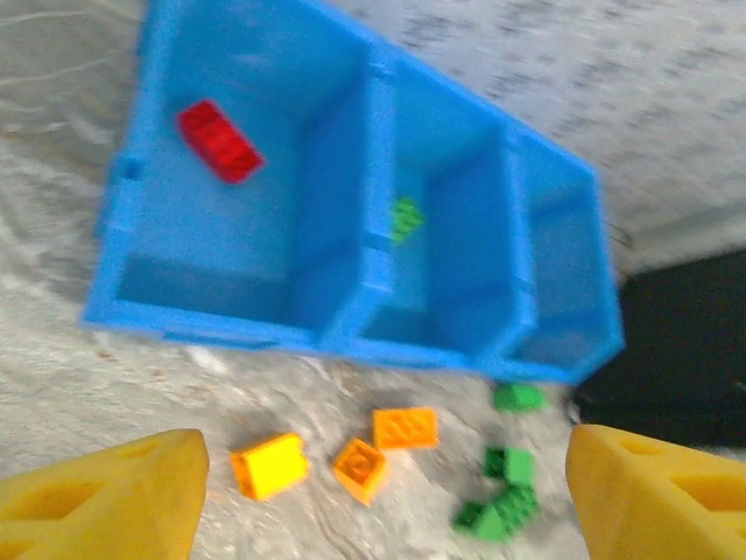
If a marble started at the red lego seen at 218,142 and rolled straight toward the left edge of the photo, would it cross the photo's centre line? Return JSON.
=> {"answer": "no"}
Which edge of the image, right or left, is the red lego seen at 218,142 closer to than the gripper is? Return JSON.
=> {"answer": "left"}
